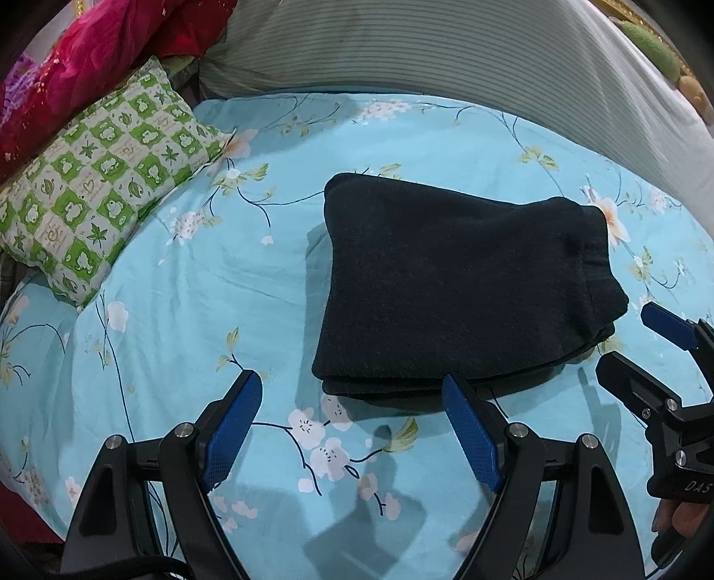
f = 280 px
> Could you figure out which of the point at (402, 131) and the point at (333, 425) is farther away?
the point at (402, 131)
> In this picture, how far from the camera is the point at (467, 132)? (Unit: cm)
30.2 cm
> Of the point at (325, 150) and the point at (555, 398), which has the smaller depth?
the point at (555, 398)
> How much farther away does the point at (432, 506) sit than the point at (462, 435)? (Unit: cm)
4.5 cm
